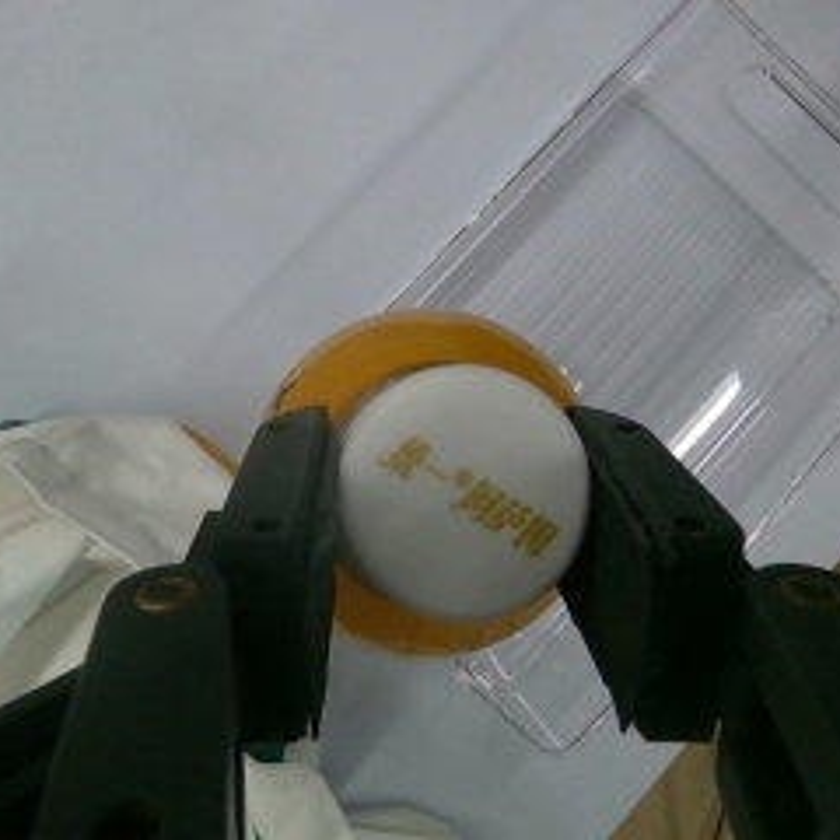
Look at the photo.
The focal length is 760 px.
grip width for the white cap:
2.9 cm
range to the white cap:
9.1 cm
